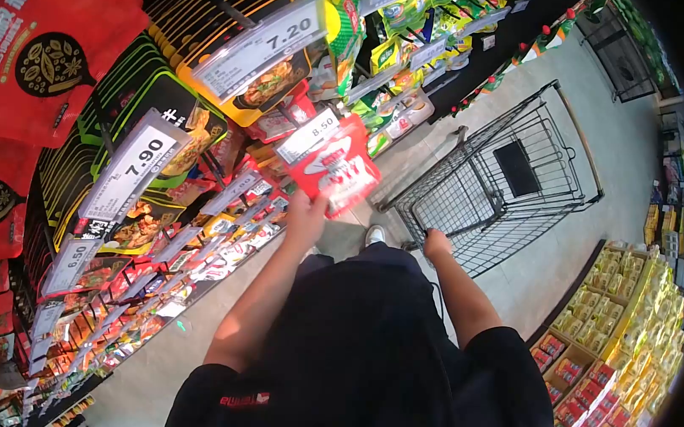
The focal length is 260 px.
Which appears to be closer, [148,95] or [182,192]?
[148,95]

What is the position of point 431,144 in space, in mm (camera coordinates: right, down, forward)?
(559, -427, 1501)

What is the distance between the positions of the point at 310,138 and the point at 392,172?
1146 millimetres

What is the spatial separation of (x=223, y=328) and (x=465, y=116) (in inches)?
65.92

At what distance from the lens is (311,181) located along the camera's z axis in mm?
418

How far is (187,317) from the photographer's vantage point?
54.39 inches

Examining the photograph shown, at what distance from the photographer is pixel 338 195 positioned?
0.476 metres

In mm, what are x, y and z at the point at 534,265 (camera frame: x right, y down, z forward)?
(1329, 325, 1387)

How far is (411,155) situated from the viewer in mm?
1457

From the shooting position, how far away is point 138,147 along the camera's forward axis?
127mm

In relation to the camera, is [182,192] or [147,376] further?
[147,376]

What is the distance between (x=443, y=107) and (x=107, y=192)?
4.693ft

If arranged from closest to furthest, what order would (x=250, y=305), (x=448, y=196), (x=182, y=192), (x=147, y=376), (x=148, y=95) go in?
(x=148, y=95) → (x=250, y=305) → (x=182, y=192) → (x=448, y=196) → (x=147, y=376)

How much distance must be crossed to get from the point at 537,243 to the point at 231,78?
1.855 m

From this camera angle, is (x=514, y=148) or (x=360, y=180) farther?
(x=514, y=148)

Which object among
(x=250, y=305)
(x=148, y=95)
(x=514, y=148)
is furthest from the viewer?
(x=514, y=148)

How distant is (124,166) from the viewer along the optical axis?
128mm

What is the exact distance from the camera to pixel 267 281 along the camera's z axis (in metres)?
0.407

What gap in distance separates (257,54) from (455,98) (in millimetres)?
1254

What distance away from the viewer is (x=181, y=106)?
0.673 feet

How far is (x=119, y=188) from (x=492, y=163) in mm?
1209

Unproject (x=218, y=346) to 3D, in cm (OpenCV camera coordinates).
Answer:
(-20.0, 22.2, 35.6)

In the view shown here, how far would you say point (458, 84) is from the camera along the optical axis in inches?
40.32
